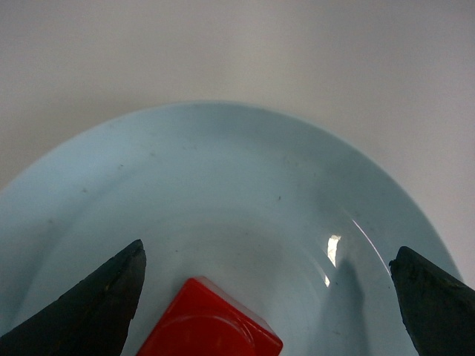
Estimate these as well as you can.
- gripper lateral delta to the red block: left 0.8 inches
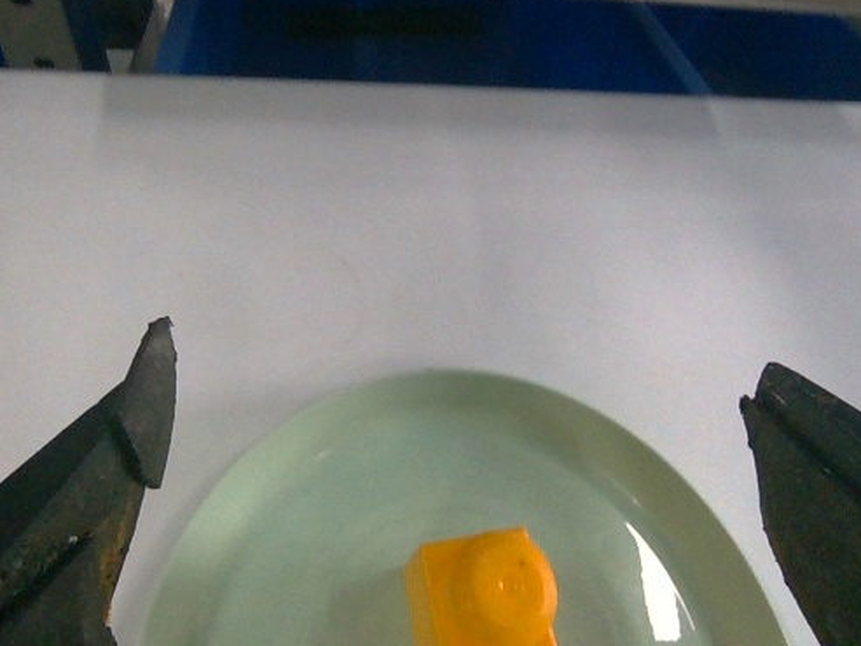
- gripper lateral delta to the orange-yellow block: right 0.5 inches
